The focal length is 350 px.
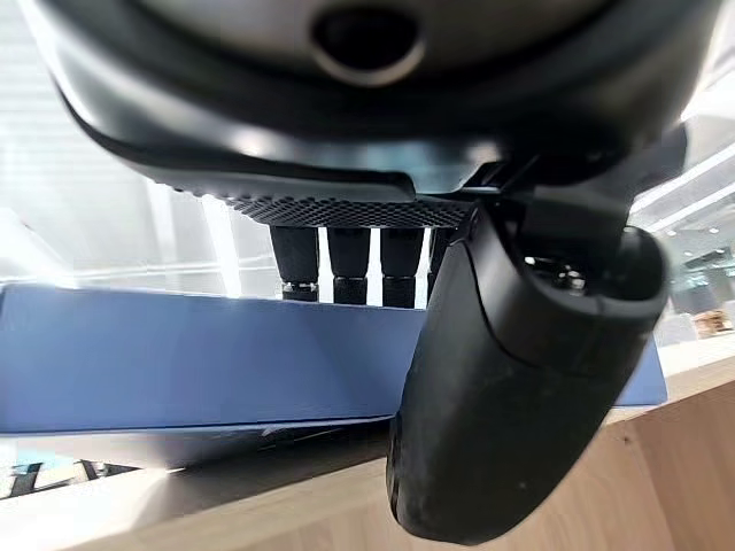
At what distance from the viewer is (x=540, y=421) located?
0.063 meters

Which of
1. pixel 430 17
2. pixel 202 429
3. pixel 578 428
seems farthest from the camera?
pixel 202 429

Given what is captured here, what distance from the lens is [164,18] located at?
1.55 inches

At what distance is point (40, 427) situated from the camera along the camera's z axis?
80mm

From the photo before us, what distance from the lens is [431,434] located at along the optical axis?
2.87 inches

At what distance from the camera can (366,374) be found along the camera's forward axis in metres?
0.098

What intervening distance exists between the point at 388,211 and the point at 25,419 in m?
0.096

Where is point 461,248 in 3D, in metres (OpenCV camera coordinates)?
(0.015, -0.008, 0.065)

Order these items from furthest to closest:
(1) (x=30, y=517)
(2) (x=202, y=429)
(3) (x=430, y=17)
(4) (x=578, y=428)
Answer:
(1) (x=30, y=517)
(2) (x=202, y=429)
(4) (x=578, y=428)
(3) (x=430, y=17)

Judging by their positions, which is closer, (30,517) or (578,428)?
(578,428)

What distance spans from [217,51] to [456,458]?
0.257ft

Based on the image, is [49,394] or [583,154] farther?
[49,394]

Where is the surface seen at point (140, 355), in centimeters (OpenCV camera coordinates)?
(-6.0, 1.6, 8.6)

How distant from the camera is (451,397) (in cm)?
6.6

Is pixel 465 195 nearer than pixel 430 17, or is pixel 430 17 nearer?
pixel 430 17

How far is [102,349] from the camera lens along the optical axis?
8.5 cm

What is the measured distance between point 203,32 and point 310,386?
0.253ft

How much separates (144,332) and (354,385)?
0.055 m

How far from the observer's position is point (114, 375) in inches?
3.32

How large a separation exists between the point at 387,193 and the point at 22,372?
94 millimetres

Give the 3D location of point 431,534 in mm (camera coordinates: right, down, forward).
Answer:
(12, 60, 86)

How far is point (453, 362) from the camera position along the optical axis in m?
0.065

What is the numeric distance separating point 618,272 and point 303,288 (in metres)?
0.107
